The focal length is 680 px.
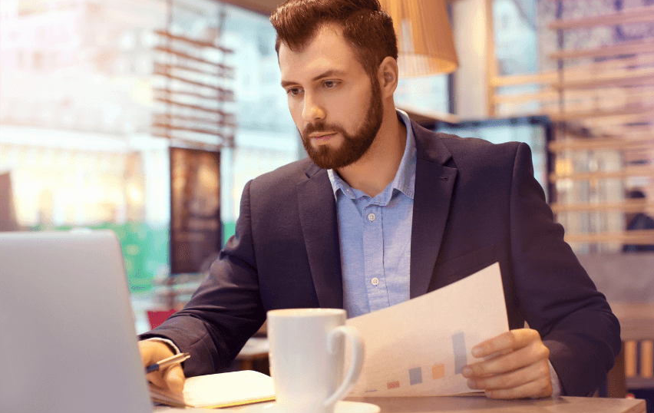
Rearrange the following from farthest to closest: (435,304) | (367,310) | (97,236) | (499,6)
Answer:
(499,6) > (367,310) > (435,304) > (97,236)

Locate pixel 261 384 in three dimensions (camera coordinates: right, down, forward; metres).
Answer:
(-0.10, 0.28, 1.06)

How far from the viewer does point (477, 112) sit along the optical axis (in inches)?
283

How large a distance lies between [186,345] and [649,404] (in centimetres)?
175

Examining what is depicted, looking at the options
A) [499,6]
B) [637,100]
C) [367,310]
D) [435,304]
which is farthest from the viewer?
[499,6]

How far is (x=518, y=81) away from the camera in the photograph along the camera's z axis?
668 centimetres

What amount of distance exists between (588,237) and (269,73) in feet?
9.51

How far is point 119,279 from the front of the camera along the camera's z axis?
2.38ft

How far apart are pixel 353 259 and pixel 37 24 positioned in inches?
124

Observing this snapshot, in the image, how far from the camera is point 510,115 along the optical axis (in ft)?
21.3

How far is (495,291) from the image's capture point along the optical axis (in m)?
0.94

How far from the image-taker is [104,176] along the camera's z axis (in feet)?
14.1

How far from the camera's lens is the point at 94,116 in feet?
13.9

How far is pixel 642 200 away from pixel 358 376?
5545 mm

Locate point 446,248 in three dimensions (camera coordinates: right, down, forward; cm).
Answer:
(26, 9, 149)

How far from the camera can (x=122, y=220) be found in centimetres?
437

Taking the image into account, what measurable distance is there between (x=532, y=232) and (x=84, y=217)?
3.31 m

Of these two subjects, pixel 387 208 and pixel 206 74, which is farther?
pixel 206 74

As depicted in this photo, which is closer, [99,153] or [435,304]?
[435,304]

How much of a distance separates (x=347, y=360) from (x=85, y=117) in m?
3.75

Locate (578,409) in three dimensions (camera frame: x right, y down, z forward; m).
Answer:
(0.35, 0.28, 0.94)

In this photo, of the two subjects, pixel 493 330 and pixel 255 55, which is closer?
pixel 493 330

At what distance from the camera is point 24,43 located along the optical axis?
12.5ft
